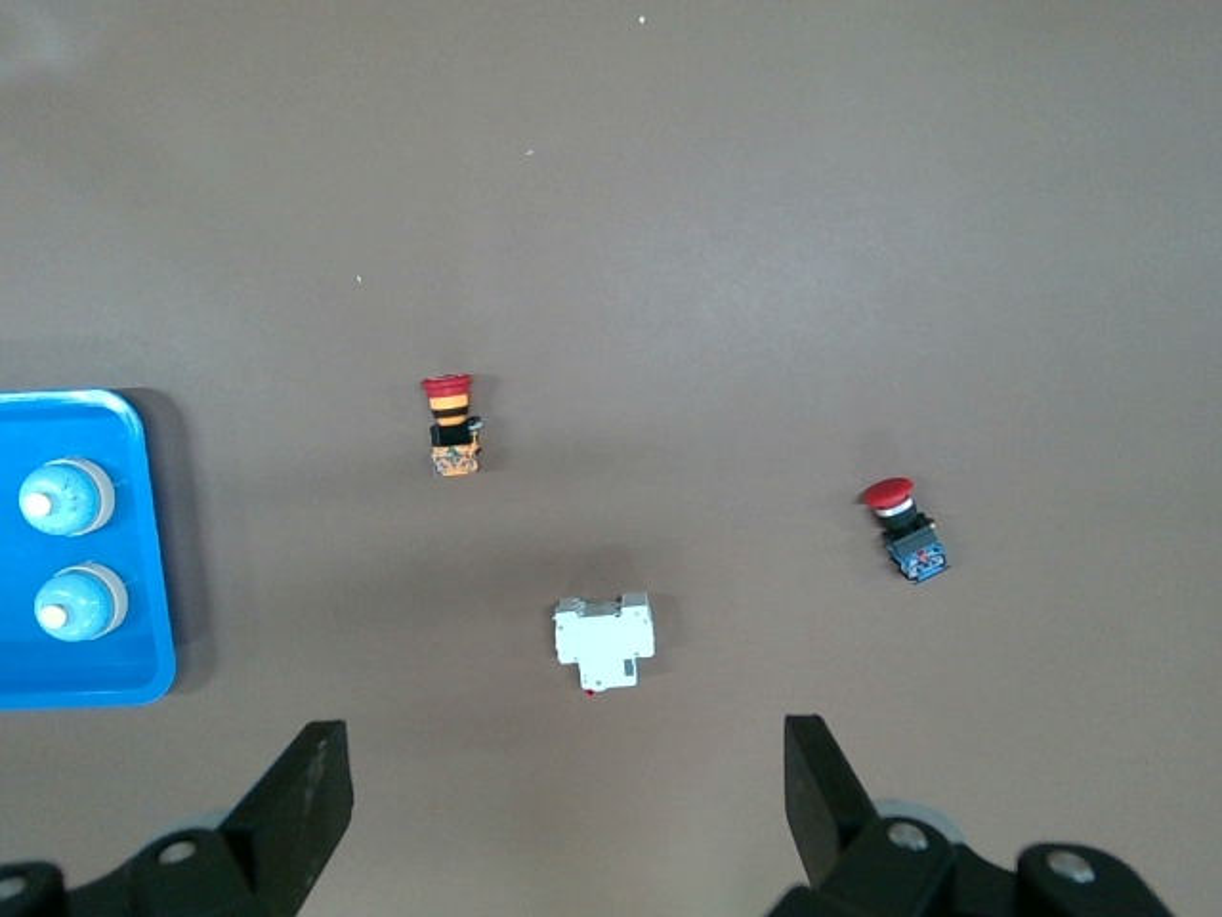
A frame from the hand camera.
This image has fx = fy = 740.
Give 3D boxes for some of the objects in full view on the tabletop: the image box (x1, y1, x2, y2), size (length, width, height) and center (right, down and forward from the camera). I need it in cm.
small toy figure: [863, 478, 949, 583], [8.1, 3.8, 3.1], [23.1, 5.5, 58.1] cm

